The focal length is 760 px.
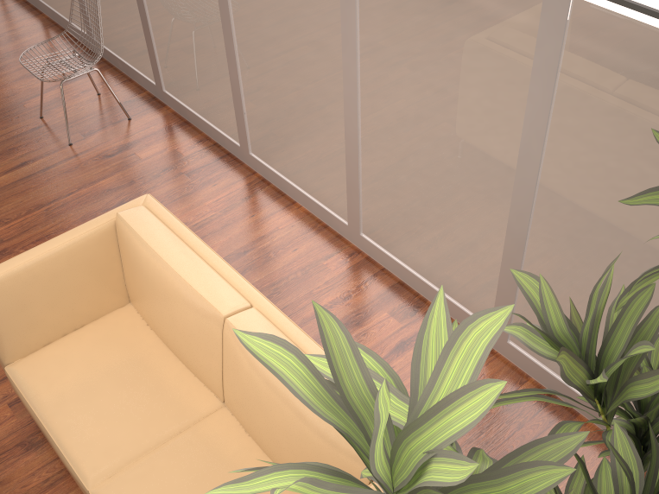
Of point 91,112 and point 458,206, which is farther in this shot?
point 91,112

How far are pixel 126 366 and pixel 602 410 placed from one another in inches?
74.9

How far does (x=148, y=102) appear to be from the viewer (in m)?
5.43

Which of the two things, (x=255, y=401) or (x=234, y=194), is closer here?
(x=255, y=401)

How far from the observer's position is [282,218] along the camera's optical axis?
4.41 meters

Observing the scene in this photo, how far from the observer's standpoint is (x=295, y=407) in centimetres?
244

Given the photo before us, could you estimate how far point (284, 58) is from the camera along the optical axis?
388 centimetres

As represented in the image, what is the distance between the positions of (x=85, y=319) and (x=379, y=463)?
2473mm

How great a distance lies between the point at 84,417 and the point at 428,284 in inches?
68.9

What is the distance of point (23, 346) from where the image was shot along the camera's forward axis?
3.15 metres

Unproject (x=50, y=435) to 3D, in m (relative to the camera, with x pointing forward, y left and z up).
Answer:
(2.86, 1.06, -0.72)

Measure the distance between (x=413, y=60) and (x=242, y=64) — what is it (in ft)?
4.65

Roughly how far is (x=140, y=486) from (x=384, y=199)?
1802 millimetres

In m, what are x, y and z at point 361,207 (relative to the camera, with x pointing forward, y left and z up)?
(3.96, -0.17, 0.20)

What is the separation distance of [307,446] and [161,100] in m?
3.61

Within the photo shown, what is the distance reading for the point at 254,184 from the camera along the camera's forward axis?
4.66 meters

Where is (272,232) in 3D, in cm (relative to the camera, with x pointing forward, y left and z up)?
(432, 32, 8)

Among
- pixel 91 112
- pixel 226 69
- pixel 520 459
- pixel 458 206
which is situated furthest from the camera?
pixel 91 112

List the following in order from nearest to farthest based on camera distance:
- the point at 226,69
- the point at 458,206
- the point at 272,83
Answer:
the point at 458,206
the point at 272,83
the point at 226,69

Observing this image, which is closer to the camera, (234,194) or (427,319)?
(427,319)

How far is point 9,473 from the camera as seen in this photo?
321 centimetres

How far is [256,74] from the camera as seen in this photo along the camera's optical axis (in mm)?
4181

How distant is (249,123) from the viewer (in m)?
4.52
